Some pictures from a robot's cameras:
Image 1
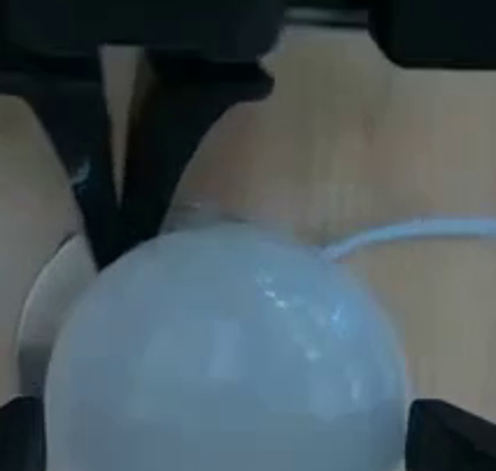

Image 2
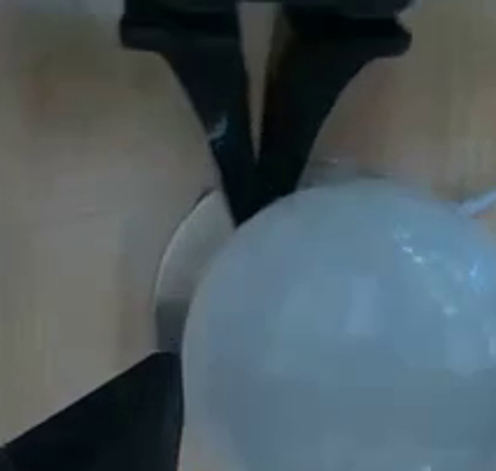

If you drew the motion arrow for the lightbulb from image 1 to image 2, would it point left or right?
right
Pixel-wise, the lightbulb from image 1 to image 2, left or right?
right
